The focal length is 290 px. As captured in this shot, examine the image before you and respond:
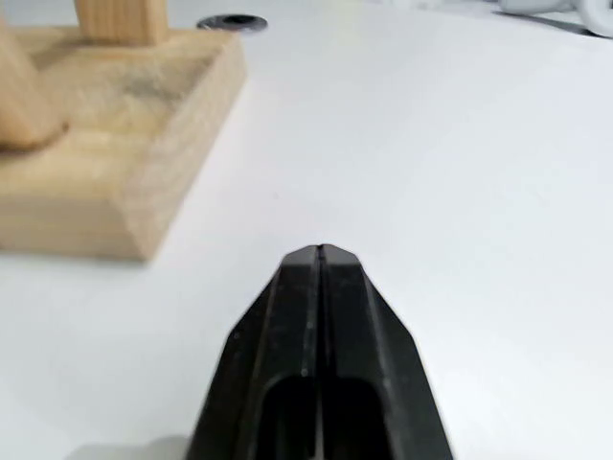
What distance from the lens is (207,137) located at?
0.134 metres

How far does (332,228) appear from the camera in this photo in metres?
0.106

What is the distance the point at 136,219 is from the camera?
0.307 feet

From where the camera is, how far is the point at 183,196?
114 millimetres

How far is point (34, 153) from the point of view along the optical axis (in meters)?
0.098

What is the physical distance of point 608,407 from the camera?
0.236 feet

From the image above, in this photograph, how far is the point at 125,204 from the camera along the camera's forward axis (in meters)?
0.089

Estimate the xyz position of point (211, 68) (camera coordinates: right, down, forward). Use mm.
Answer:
(-48, -86, 142)

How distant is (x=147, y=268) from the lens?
93mm

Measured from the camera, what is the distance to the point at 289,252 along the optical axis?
0.312 feet
